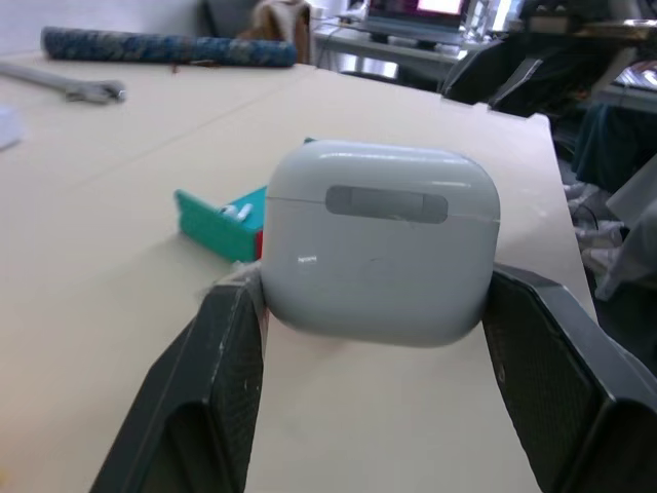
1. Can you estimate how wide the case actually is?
approx. 0.050 m
